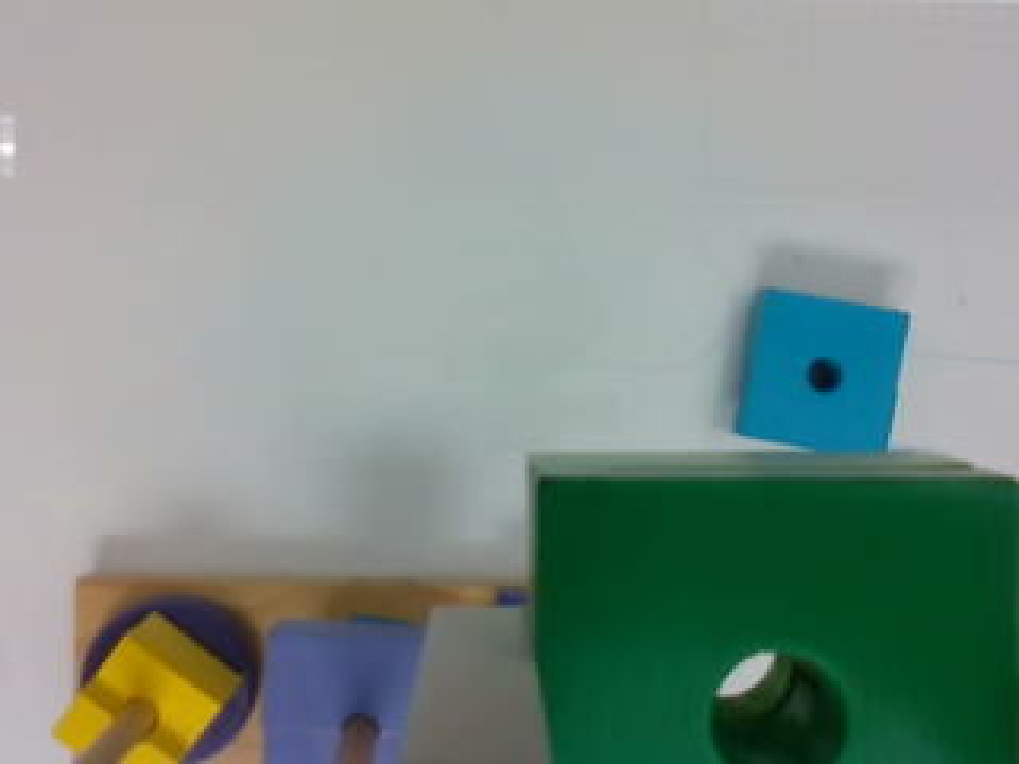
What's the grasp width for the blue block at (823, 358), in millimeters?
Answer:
70 millimetres.
